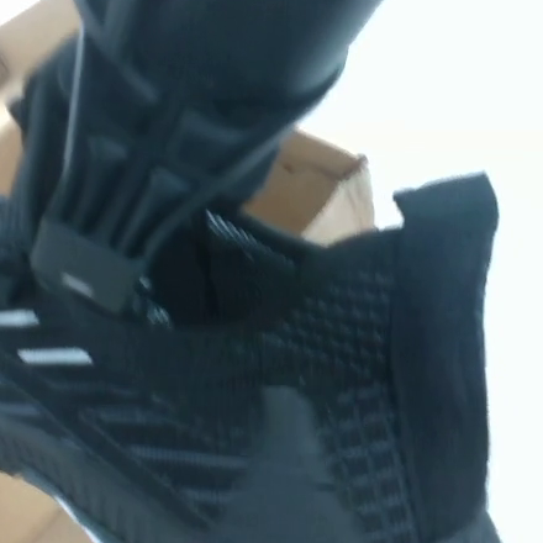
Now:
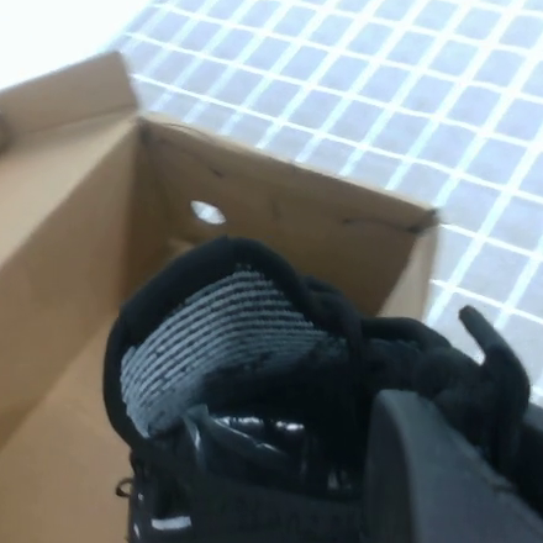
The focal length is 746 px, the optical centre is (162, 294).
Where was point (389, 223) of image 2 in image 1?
[326, 170]
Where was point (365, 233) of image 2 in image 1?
[308, 181]
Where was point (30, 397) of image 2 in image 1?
out of view
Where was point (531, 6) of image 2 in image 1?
out of view
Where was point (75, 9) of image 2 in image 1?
out of view
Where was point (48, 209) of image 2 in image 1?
out of view
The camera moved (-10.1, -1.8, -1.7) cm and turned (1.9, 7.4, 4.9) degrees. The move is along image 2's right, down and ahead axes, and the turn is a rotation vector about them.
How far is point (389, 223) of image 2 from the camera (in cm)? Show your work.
Match in image 1: (326, 170)
Lens distortion: small
Corrected for the turn = (326, 170) rotated by (-1.9, -7.4, -4.9) degrees = (217, 188)
Parallax in x = 217 − 389 = -172 px
Pixels from centre = 217 − 162 = 55 px
Depth = (focal length × move right − pixels from centre × move ahead) / parallax = (746 × (-10.1) − 55 × (-1.7)) / (-172) = (-7534.6 − (-93.5)) / (-172) = -7441.1 / (-172) = 43.3 cm
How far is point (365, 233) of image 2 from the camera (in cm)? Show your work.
Match in image 1: (308, 181)
Lens distortion: small
Corrected for the turn = (308, 181) rotated by (-1.9, -7.4, -4.9) degrees = (201, 200)
Parallax in x = 201 − 365 = -164 px
Pixels from centre = 201 − 162 = 39 px
Depth = (focal length × move right − pixels from centre × move ahead) / parallax = (746 × (-10.1) − 39 × (-1.7)) / (-164) = (-7534.6 − (-66.3)) / (-164) = -7468.3 / (-164) = 45.5 cm
